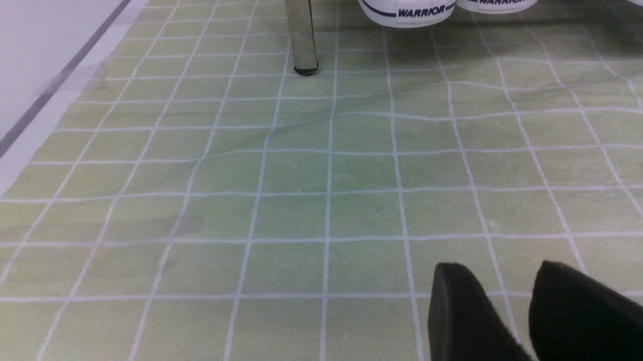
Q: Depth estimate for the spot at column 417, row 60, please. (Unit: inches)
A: Around 17.9 inches.
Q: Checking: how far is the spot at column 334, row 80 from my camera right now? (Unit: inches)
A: Around 17.3 inches.
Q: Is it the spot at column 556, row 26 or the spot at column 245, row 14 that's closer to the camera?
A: The spot at column 556, row 26.
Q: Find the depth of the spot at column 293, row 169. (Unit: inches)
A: Around 13.7 inches.
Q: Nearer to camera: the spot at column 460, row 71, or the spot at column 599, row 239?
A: The spot at column 599, row 239.
